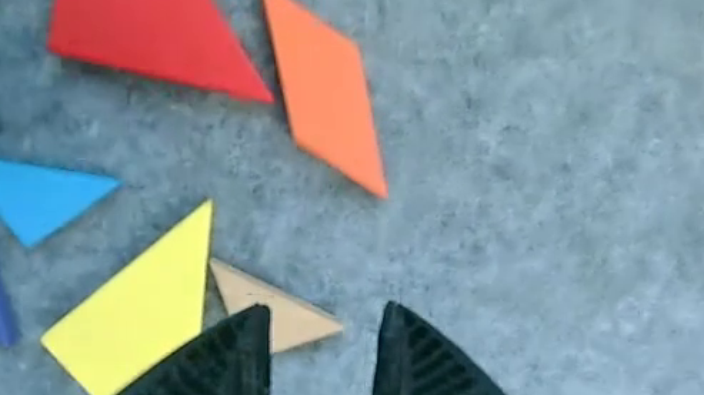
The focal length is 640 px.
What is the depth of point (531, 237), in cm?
21.7
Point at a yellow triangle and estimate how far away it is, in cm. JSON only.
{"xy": [143, 314], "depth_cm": 20.2}
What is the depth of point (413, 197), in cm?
21.2
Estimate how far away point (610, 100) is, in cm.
21.4
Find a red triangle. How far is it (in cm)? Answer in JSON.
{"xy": [133, 10], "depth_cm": 19.0}
